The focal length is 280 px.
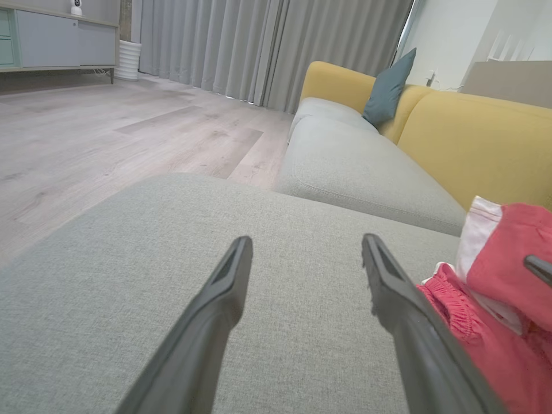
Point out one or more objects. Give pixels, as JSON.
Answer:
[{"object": "garment", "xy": [518, 299]}]

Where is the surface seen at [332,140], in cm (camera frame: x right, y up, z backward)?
(21.7, 25.5, -106.4)

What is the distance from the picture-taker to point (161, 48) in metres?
3.62

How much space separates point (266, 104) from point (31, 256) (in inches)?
146.84

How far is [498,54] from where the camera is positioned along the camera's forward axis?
1.52 metres

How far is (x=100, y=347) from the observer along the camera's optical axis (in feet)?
0.69

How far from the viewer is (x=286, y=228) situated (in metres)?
0.39

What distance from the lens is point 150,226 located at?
350mm

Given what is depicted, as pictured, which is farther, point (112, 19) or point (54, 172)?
point (112, 19)

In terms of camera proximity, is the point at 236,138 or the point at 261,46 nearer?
the point at 236,138

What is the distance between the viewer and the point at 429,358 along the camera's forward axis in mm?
57

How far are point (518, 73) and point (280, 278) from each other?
1.60 meters

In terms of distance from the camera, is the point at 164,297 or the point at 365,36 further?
the point at 365,36

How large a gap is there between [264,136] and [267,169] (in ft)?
2.45

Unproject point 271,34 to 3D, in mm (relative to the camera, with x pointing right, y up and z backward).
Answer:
(-44, 2035, -3392)

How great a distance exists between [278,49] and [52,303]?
3804 mm

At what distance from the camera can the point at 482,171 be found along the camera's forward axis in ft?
2.68

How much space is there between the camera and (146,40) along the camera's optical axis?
3.60 metres
